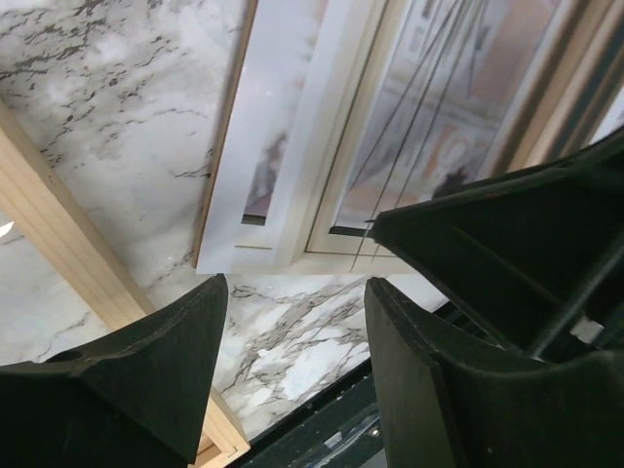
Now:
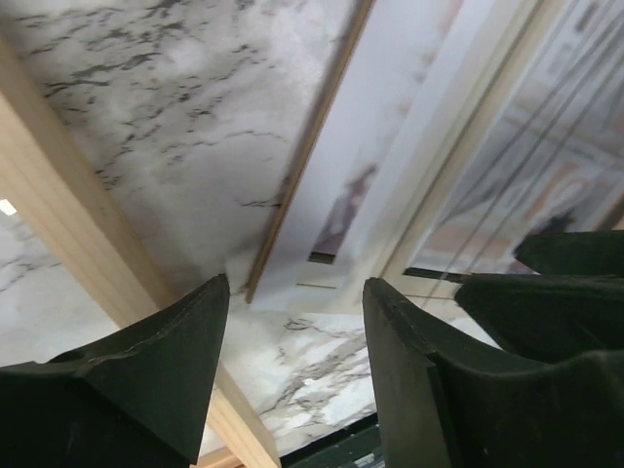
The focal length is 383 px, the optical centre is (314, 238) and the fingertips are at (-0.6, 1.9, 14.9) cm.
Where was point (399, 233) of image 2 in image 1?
[318, 194]
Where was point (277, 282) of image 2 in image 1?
[217, 246]
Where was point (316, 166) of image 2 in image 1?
[235, 138]
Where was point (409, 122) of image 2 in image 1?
[306, 94]
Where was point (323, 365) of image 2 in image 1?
[273, 333]
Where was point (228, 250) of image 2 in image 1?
[168, 219]
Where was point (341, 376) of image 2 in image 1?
[293, 345]
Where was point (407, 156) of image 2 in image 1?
[310, 123]
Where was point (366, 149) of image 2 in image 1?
[275, 119]
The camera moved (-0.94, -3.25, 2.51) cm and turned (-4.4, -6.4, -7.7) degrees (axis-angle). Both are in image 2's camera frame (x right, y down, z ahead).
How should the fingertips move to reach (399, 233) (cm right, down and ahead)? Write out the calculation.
Match in image 1: (318, 194)
Lens distortion: small
Corrected for the turn = (318, 194) rotated by (4.4, 6.4, 7.7) degrees = (369, 167)
Parallax in y = 167 - 233 = -66 px
Pixels from centre = 167 - 238 = -71 px
Depth = (focal length × move down - pixels from centre × move ahead) / parallax = (383 × (-3.25) - (-71) × 2.51) / (-66) = (-1244.75 - (-178.21)) / (-66) = -1066.54 / (-66) = 16.2 cm
Right of the camera = (x - centre x) × depth / focal length = (399 - 314) × 16.2 / 383 = 3.6 cm
Down from the camera = (y - centre y) × depth / focal length = (233 - 238) × 16.2 / 383 = -0.2 cm
Offset = (right, down, depth) - fingertips = (3.6, -0.2, 16.2) - (-0.6, 1.9, 14.9) = (4.2, -2.1, 1.3) cm
Is that point where the fingertips would close? no
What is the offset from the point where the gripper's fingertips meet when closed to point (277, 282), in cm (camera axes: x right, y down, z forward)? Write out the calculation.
Match in image 1: (217, 246)
Lens distortion: small
Corrected for the turn = (217, 246) rotated by (4.4, 6.4, 7.7) degrees = (263, 207)
Parallax in y = 207 - 282 = -75 px
Pixels from centre = 207 - 238 = -31 px
Depth = (focal length × move down - pixels from centre × move ahead) / parallax = (383 × (-3.25) - (-31) × 2.51) / (-75) = (-1244.75 - (-77.81)) / (-75) = -1166.94 / (-75) = 15.6 cm
Right of the camera = (x - centre x) × depth / focal length = (277 - 314) × 15.6 / 383 = -1.5 cm
Down from the camera = (y - centre y) × depth / focal length = (282 - 238) × 15.6 / 383 = 1.8 cm
Offset = (right, down, depth) - fingertips = (-1.5, 1.8, 15.6) - (-0.6, 1.9, 14.9) = (-0.9, -0.1, 0.7) cm
Is that point where the fingertips would close? yes
